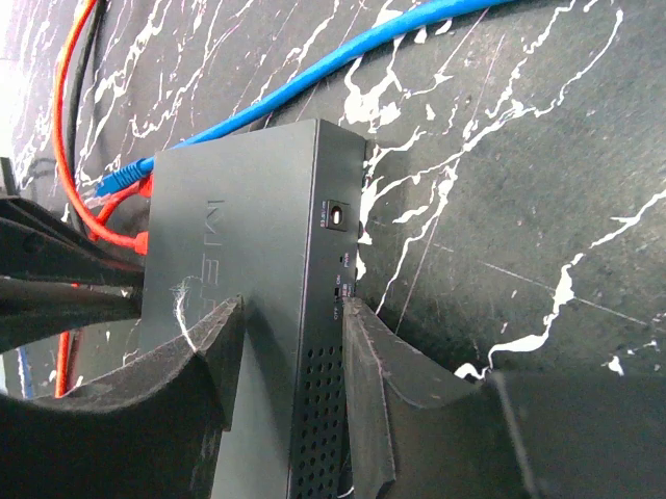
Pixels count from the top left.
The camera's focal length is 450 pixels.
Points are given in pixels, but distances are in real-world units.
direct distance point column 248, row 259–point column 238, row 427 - 0.058 m
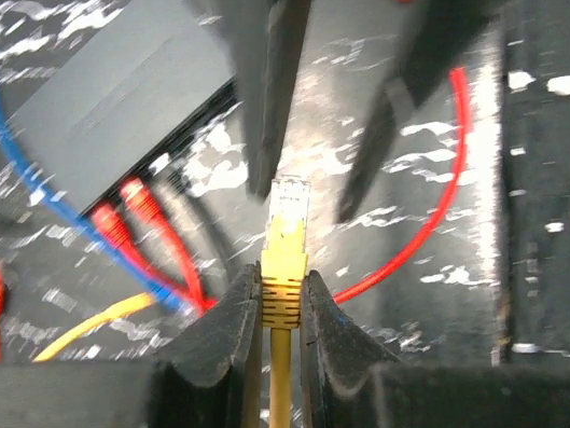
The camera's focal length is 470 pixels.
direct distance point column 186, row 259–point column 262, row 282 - 0.216 m
